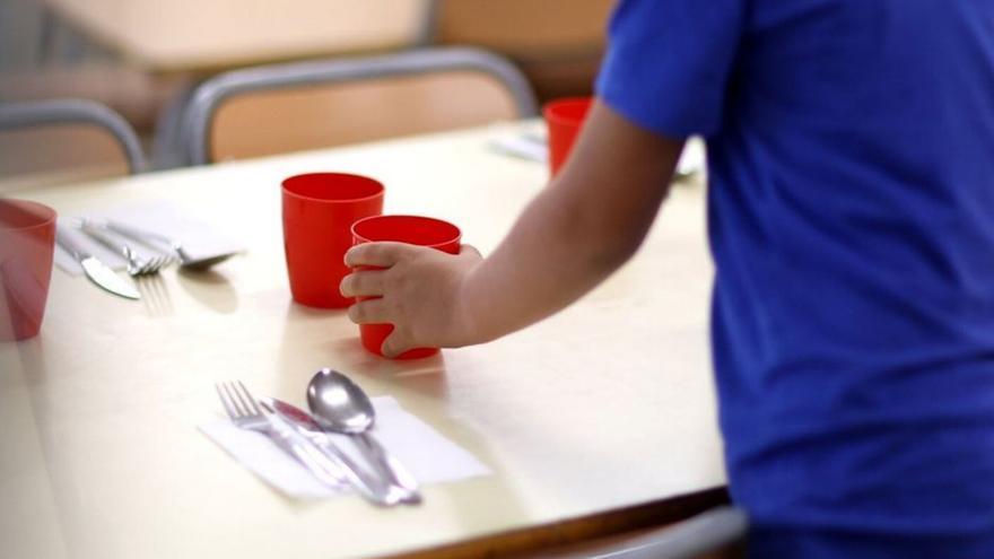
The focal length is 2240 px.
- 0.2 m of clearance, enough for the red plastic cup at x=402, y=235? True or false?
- true
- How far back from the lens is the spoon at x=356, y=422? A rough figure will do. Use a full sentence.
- The camera sees the spoon at x=356, y=422 at a depth of 1.4 m.
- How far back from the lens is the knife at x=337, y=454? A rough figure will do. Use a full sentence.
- The image puts the knife at x=337, y=454 at a depth of 1.3 m.
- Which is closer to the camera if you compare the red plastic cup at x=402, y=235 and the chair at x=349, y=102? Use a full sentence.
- In this photo, of the red plastic cup at x=402, y=235 and the chair at x=349, y=102, the one closer to the camera is the red plastic cup.
